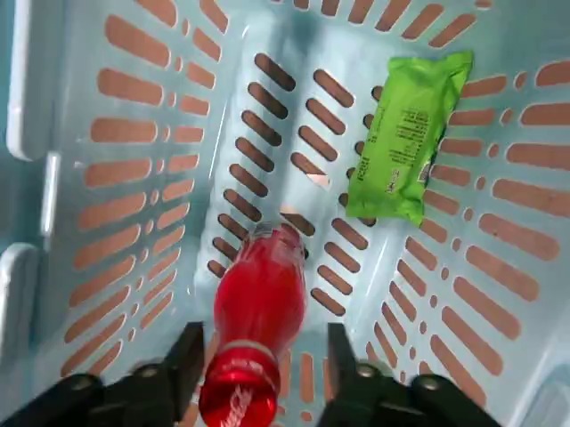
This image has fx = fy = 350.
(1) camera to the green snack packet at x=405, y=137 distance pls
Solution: 22.9 cm.
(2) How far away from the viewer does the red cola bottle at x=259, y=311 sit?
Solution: 15.4 cm.
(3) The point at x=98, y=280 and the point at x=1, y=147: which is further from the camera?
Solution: The point at x=98, y=280.
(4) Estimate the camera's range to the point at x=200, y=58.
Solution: 21.1 cm.
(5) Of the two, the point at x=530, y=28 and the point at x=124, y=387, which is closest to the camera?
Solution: The point at x=124, y=387.
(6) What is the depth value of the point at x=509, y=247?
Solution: 16.4 cm.
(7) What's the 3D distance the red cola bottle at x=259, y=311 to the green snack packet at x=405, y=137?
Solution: 15.2 cm.
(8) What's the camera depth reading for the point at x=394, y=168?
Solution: 23.6 cm.
